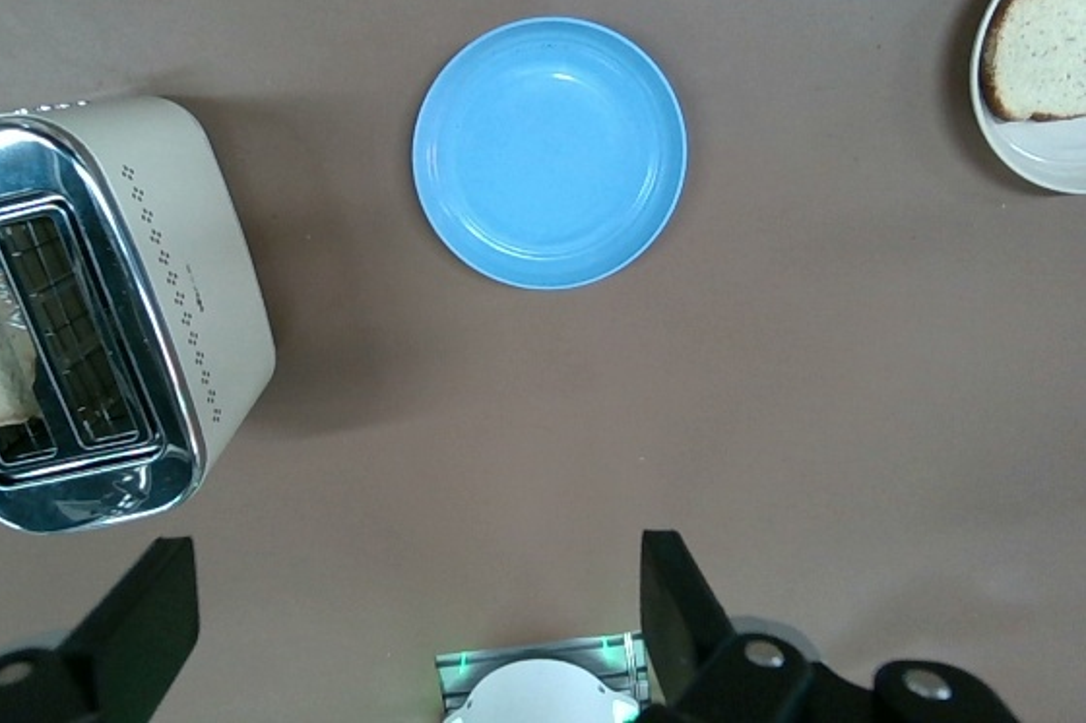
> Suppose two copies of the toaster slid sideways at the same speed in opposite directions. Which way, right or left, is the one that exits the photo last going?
right
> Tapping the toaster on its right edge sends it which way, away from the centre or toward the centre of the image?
away from the centre
